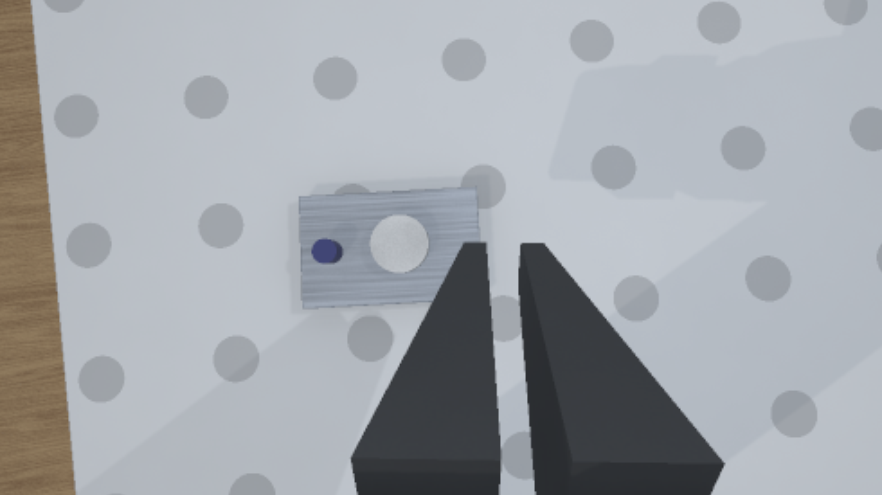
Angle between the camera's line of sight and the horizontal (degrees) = 86°
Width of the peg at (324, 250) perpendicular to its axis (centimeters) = 1.0 centimetres
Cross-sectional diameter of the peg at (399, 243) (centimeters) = 2.4 centimetres
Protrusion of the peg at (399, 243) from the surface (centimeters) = 0.7 centimetres
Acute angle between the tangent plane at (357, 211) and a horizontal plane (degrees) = 0°
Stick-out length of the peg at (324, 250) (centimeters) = 1.1 centimetres
